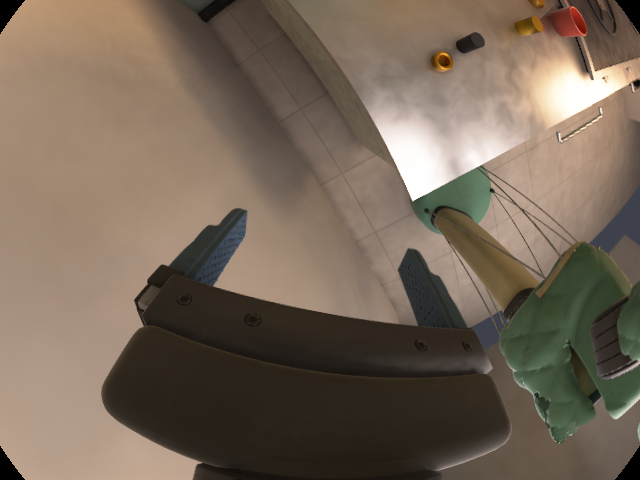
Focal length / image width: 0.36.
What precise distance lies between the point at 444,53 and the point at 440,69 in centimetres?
3.5

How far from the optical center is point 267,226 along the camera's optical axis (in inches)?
20.38

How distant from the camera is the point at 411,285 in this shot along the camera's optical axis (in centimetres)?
13.4

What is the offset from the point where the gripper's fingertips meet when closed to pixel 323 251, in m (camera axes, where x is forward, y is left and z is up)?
(0.655, -0.007, -0.039)

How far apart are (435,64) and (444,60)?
0.034 meters

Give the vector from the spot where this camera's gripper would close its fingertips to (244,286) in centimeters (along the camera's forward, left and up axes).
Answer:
(19.7, 12.6, -7.3)

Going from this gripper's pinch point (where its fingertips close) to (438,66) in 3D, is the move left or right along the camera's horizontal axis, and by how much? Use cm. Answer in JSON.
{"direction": "right", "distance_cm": 21.2}

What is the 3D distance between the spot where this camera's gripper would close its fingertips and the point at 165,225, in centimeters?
23.1

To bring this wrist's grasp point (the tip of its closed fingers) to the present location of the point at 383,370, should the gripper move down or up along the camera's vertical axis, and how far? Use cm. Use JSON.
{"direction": "down", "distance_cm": 3.3}

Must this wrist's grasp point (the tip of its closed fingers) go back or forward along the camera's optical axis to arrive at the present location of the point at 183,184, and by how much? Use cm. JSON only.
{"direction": "forward", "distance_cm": 16.2}

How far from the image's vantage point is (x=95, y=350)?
11.0cm

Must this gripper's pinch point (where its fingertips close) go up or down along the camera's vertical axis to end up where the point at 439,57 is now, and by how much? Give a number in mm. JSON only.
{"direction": "up", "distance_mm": 350}

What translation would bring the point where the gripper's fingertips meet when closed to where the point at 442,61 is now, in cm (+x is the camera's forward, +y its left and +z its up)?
(14.8, -23.0, 34.4)

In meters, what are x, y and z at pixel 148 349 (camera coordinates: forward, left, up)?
(0.038, 0.039, -0.025)

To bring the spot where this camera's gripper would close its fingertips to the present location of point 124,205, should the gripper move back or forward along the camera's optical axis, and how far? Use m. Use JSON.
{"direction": "forward", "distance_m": 0.047}

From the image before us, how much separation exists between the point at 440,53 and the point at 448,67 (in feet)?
0.100

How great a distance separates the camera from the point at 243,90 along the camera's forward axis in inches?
33.62

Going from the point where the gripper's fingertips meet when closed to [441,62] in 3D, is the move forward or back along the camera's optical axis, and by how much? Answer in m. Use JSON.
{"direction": "forward", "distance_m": 0.150}

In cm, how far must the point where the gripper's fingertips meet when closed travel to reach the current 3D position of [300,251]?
47.5

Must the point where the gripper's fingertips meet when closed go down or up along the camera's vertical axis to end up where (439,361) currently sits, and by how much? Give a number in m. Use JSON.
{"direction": "down", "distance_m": 0.035}
